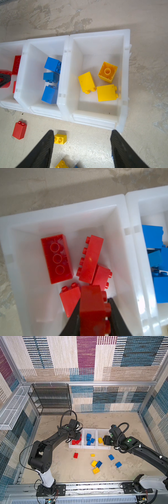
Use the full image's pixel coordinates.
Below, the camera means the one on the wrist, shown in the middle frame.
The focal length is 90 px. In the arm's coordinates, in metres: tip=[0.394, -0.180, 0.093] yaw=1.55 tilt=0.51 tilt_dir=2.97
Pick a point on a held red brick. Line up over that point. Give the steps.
Held red brick: at (92, 314)
Going straight down, the gripper lands at: (96, 304)
Error right in the picture ~ -0.005 m
Error up in the picture ~ 0.007 m (measured in the arm's xy plane; from this camera angle, the point appears below the landing spot)
Picture right, in the arm's axes = (cos(yaw), sin(yaw)) = (cos(1.55), sin(1.55)) = (0.021, 1.000)
Picture up, in the arm's axes = (-sin(yaw), cos(yaw)) = (-1.000, 0.021)
Move = error right * picture right + error up * picture up = -0.005 * (0.021, 1.000) + 0.007 * (-1.000, 0.021) = (-0.007, -0.005) m
Target = tip + move = (0.394, -0.180) + (-0.007, -0.005) = (0.387, -0.185) m
Distance to move = sqrt((-0.007)**2 + (-0.005)**2) = 0.009 m
Lined up before moving (within 0.02 m)? 0.009 < 0.02, so yes
